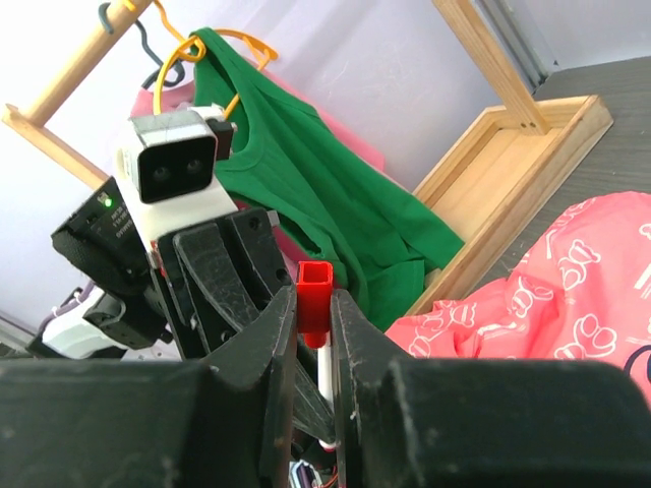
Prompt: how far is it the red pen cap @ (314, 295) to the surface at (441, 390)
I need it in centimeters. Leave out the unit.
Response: 10.0

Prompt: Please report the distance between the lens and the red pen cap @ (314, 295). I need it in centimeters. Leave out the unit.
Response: 13.2

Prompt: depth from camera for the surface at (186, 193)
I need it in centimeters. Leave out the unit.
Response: 22.4

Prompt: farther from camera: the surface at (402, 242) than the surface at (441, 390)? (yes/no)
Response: Yes

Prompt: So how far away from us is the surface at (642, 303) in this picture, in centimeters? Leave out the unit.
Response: 36.9

